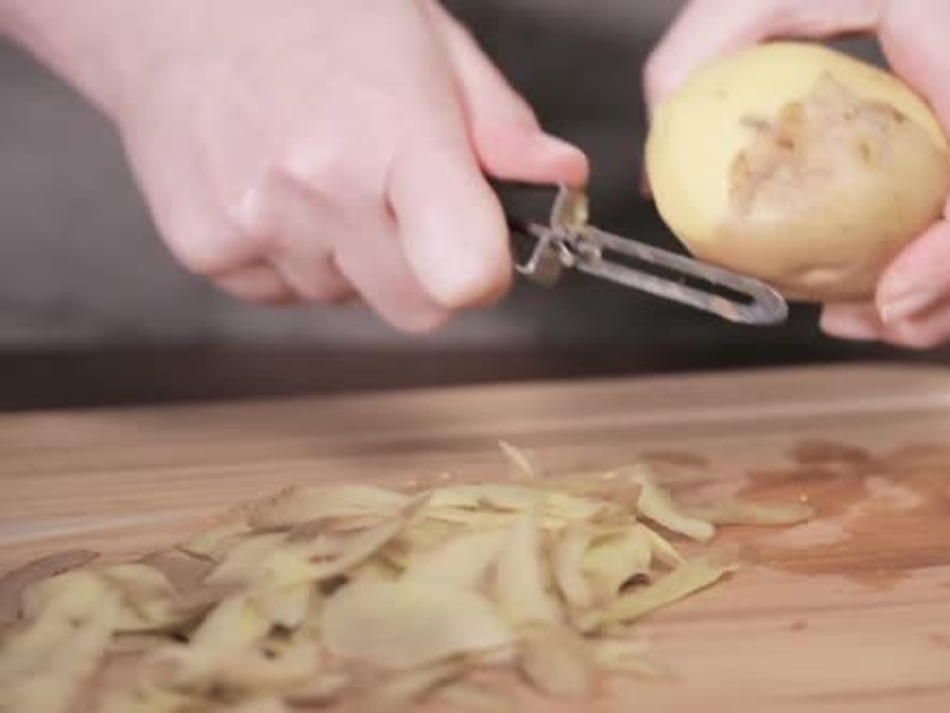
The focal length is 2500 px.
[request] Give me the range from the camera to the potato peel seen at (409, 623).
A. 91.7 centimeters
B. 189.6 centimeters
C. 63.7 centimeters
D. 131.8 centimeters
[reply] C.
[request] At what distance from the camera does the potato seen at (798, 168) appear?
A. 36.6 centimeters
B. 67.9 centimeters
C. 125.7 centimeters
[reply] B.
[request] From the camera's point of view, is the spot at (256, 415) more than 50 centimeters away?
A. No
B. Yes
[reply] B.
[request] Give me the depth of the spot at (190, 35).
A. 71.9 centimeters
B. 103.5 centimeters
C. 50.0 centimeters
[reply] A.
[request] For this image, determine the depth of the spot at (353, 602).
A. 64.6 centimeters
B. 127.6 centimeters
[reply] A.
[request] How far into the scene is the spot at (340, 217), counting from the camera?
A. 70.3 centimeters
B. 39.1 centimeters
[reply] A.
